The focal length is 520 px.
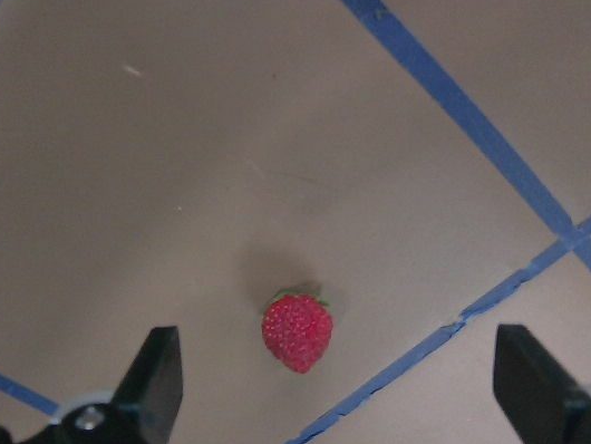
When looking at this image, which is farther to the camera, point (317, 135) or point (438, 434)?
point (438, 434)

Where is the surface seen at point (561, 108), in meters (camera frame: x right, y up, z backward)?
(0.105, 0.045, -0.205)

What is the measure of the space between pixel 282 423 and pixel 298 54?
7.60 inches

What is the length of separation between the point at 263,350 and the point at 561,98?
171 mm

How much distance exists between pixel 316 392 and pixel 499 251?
0.116 metres

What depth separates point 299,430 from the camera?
28.5cm

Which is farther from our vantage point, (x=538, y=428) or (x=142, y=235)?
(x=142, y=235)

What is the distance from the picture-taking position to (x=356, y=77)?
193 millimetres

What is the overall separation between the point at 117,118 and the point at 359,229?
0.107m

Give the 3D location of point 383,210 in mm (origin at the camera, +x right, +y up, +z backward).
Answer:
(37, 5, -221)

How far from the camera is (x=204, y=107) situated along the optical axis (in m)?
0.194

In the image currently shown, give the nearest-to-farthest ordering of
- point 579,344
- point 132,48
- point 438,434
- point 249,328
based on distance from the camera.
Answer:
point 132,48 < point 249,328 < point 579,344 < point 438,434

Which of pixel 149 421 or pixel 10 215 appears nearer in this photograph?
pixel 149 421

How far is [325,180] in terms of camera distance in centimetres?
21.2

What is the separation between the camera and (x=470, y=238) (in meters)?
0.232

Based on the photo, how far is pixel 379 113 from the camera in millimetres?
200

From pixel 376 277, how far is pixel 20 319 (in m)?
0.161

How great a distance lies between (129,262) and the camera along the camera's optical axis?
22.5 centimetres

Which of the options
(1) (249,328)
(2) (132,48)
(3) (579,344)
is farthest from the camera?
(3) (579,344)

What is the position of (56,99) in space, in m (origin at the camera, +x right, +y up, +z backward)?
(-0.087, 0.044, -0.189)

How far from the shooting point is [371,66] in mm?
191

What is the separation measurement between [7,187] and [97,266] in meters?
0.047

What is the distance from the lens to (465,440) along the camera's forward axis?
11.84 inches
